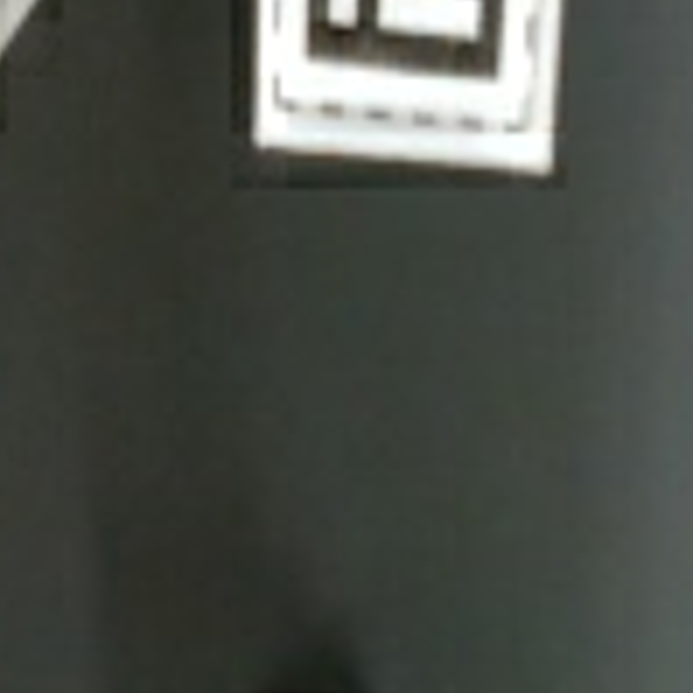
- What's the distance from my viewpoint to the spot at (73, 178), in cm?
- 14.7 cm
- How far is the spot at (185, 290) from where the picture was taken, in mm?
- 150 mm
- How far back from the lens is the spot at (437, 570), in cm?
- 16.0 cm
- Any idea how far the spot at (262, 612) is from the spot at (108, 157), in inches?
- 1.7 in
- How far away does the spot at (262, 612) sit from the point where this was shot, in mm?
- 161 mm
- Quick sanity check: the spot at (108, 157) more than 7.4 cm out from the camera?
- Yes
